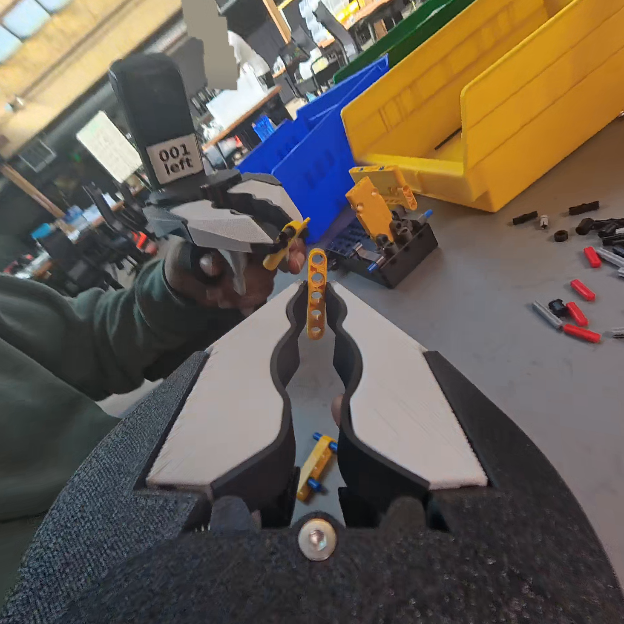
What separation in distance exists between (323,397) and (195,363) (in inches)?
6.67

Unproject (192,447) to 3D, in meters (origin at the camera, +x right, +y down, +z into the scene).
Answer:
(-0.024, 0.028, 0.069)

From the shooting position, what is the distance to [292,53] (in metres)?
3.962

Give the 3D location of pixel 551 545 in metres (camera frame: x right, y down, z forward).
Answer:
(0.038, 0.037, 0.053)

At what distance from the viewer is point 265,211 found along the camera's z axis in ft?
0.704

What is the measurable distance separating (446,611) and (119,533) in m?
0.050

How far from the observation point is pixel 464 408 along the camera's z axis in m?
0.077

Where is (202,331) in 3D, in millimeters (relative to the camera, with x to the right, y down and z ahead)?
(-117, 22, 372)

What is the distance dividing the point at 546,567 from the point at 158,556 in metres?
0.058

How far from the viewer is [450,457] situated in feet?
0.218

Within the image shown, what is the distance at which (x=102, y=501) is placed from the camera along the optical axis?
6.0cm

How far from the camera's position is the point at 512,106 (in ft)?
0.767

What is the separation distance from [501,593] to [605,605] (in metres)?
0.016

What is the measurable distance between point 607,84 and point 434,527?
13.55 inches

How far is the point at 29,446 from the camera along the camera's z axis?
0.262 meters

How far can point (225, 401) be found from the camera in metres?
0.080

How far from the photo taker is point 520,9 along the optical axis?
39.5cm
